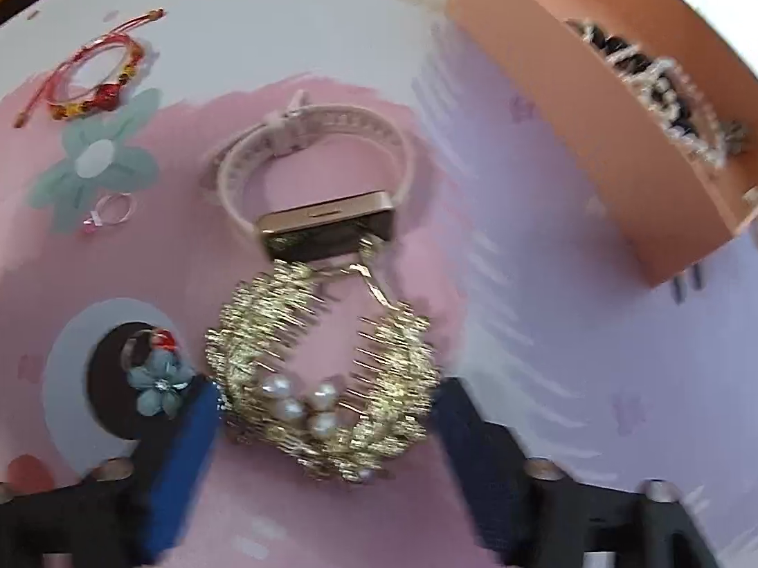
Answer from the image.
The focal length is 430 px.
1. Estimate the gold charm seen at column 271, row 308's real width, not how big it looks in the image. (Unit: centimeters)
7.5 centimeters
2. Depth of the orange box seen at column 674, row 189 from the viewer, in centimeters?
10.4 centimeters
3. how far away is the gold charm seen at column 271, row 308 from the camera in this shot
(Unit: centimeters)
13.9 centimeters
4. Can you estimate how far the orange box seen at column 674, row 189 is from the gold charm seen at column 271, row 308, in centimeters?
14.4 centimeters
